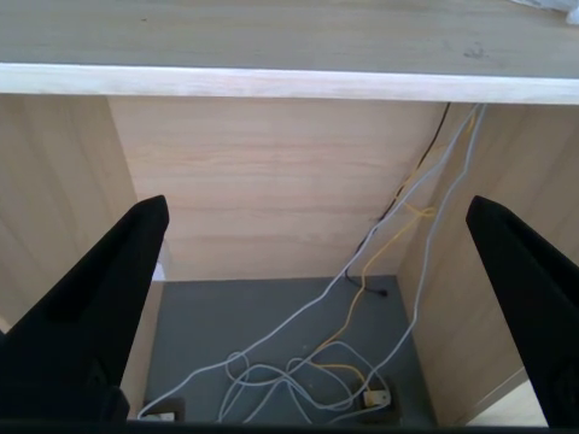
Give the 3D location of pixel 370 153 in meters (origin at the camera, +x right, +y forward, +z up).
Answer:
(0.183, 0.900, 0.140)

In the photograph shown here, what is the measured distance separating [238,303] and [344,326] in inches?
12.30

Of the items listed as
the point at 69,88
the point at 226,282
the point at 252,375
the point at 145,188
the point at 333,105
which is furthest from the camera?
the point at 226,282

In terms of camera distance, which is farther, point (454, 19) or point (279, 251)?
point (279, 251)

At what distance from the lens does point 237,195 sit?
3.174ft

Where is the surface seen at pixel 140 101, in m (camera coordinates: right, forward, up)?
(-0.286, 0.772, 0.220)

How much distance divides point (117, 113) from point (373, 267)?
31.76 inches

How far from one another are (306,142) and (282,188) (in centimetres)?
14.1

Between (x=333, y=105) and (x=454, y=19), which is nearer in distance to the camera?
(x=454, y=19)

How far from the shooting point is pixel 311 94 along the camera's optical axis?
10.12 inches

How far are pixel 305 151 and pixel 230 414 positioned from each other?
26.40 inches

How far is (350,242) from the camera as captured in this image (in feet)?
3.687

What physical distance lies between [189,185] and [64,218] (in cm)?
35.1

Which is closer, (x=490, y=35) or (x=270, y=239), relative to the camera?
(x=490, y=35)

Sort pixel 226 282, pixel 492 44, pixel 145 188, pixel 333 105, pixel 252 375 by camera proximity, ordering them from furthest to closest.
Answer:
pixel 226 282 → pixel 252 375 → pixel 145 188 → pixel 333 105 → pixel 492 44

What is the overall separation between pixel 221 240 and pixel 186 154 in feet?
0.961

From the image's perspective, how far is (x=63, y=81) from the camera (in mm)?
241

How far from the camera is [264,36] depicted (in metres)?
0.270

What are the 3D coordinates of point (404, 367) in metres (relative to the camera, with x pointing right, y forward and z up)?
(0.314, 1.074, -0.411)

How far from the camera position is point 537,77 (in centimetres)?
26.3

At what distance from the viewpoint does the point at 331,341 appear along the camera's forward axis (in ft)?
3.606

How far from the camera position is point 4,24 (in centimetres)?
26.8

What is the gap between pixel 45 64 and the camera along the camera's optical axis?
0.236 m
